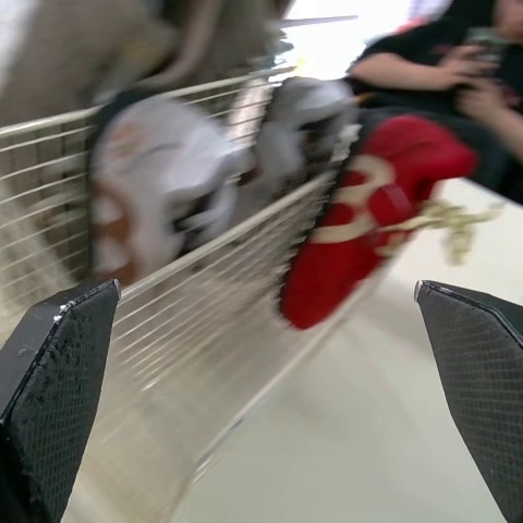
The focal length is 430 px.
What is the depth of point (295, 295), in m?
0.311
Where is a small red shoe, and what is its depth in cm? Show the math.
Location: (381, 190)
Edges: (280, 296), (444, 130)
Size in the image = sqrt((444 - 280)^2 + (296 - 130)^2) = 233 px
Actual size: about 15.5 cm
Distance = focal length * actual size / size in the image = 430 * 15.5 / 233 = 28.6 cm
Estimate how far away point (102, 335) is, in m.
0.089
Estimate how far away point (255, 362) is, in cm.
33.8
